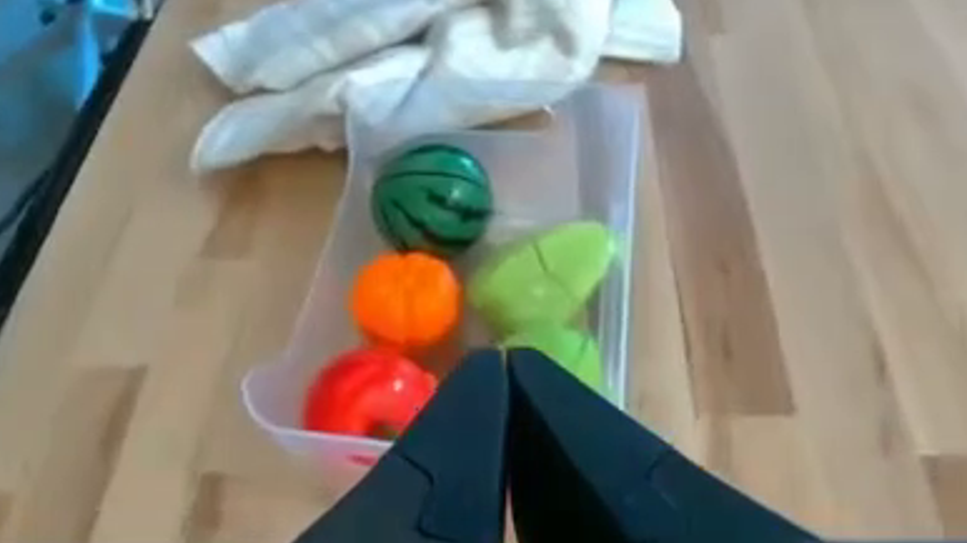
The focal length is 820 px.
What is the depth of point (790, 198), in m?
0.43
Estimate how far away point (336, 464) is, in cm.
32.3
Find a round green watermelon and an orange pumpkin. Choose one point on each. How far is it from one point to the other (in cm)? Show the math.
Round green watermelon: at (432, 186), depth: about 39.2 cm
Orange pumpkin: at (404, 291), depth: about 36.7 cm
Gap across the image: about 5.1 cm
Depth gap = 39.2 - 36.7 = 2.5 cm
Distance = sqrt(gap across the image^2 + depth gap^2) = sqrt(5.1^2 + 2.5^2) = 5.7 cm
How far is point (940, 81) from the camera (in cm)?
46.9
